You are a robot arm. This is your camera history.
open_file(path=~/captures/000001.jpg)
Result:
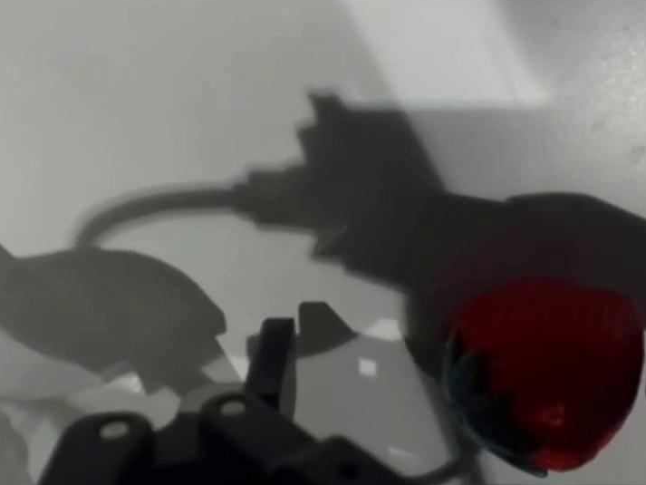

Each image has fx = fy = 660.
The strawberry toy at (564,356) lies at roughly 0.144 m from the camera.
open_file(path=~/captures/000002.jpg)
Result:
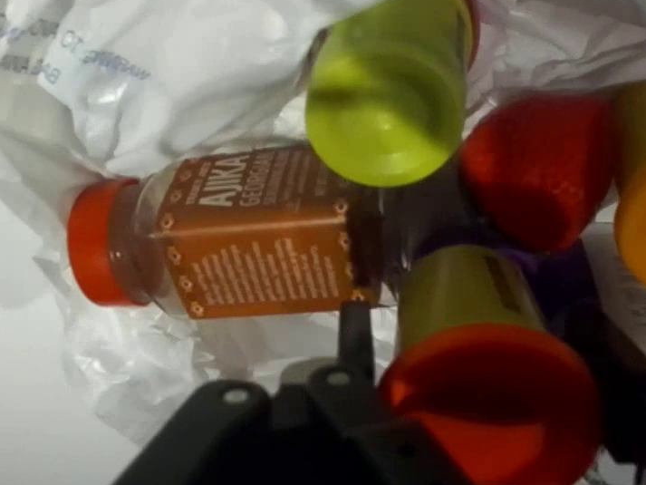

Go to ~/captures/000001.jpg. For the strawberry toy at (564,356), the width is 0.043 m.
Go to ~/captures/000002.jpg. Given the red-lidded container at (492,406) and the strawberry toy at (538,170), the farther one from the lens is the strawberry toy.
